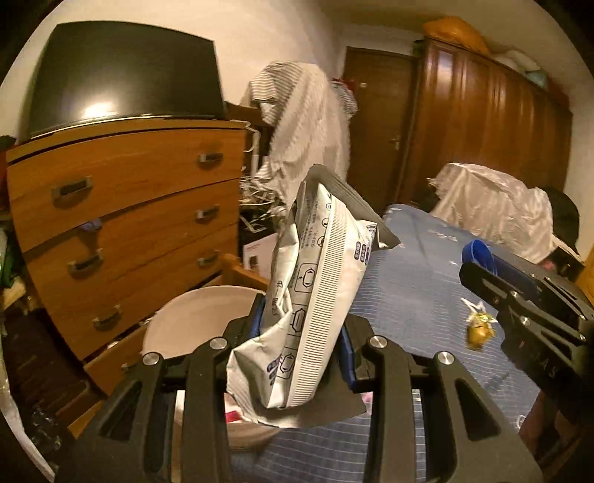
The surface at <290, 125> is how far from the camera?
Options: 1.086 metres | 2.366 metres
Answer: 1.086 metres
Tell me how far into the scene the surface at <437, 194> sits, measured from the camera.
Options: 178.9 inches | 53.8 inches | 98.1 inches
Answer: 53.8 inches
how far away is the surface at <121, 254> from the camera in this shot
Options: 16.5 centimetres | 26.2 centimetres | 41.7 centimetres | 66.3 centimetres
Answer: 41.7 centimetres
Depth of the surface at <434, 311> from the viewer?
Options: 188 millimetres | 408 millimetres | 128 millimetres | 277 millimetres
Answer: 408 millimetres
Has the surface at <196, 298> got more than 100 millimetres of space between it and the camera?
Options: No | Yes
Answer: Yes
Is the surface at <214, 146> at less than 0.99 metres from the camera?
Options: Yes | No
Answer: Yes
